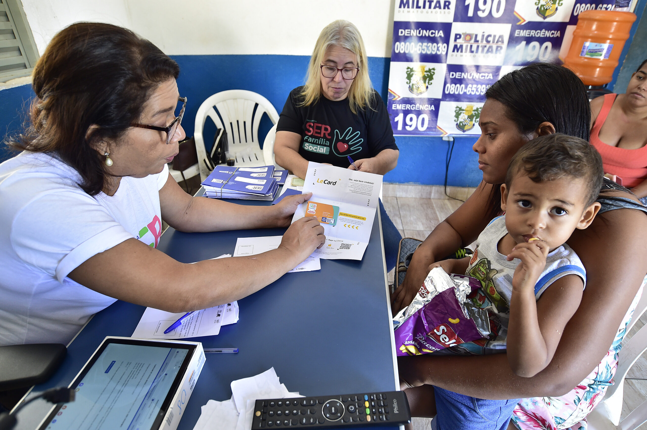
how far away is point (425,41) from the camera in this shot About 213.7 cm.
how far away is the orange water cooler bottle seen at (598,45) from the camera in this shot About 195.7 cm.
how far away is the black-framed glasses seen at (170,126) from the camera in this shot About 90.4 cm.
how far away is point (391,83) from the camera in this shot About 224.7 cm.
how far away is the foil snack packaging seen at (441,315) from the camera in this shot About 88.9 cm.
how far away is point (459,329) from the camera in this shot About 88.0 cm.
